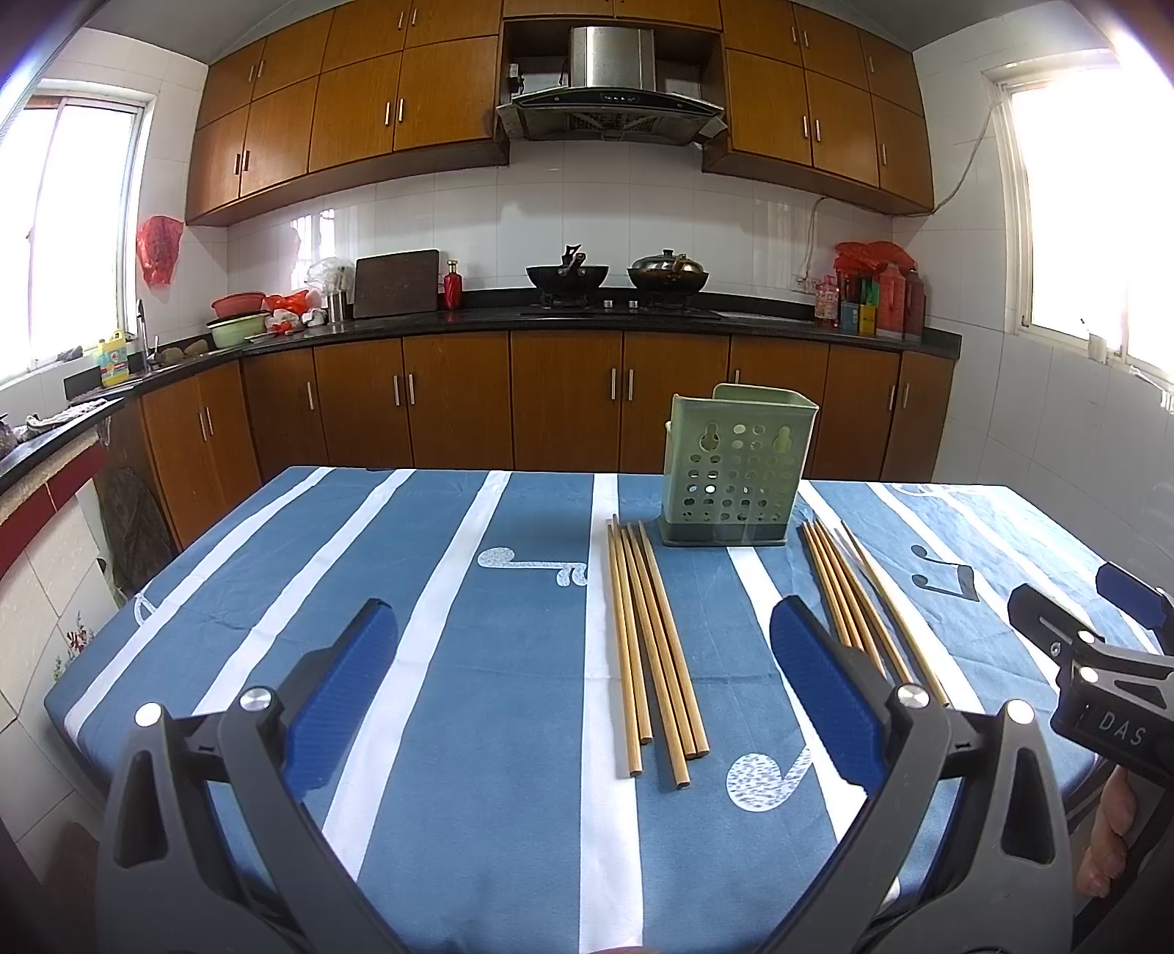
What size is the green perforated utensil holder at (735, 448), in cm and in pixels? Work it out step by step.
True size ≈ 15.1 cm
Opposite edges: (733, 545), (743, 385)
Apparent size = √((743 − 733)² + (545 − 385)²) = 160 px
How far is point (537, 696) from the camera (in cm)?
24.5
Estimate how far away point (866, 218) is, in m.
1.68
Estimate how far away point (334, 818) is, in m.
0.15
